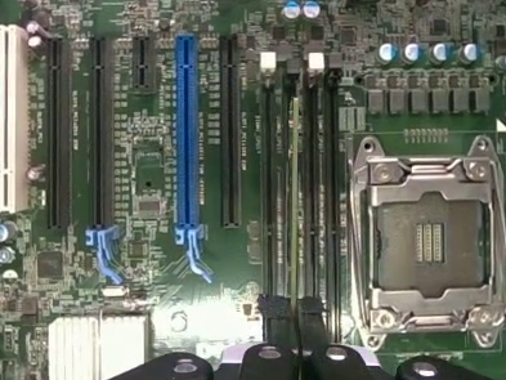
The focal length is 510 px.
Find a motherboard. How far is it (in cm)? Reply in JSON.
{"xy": [197, 138], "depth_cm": 24.3}
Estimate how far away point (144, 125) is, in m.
0.24
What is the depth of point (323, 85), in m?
0.24
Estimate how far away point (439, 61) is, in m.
0.24
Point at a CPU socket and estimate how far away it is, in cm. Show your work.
Position in the image: (431, 266)
Edges: (433, 157), (433, 331)
Span in the image = 331 − 157 = 174 px
Actual span ≈ 8.3 cm
Distance = focal length × actual span ÷ span in the image = 510 × 8.3 ÷ 174 = 24.3 cm
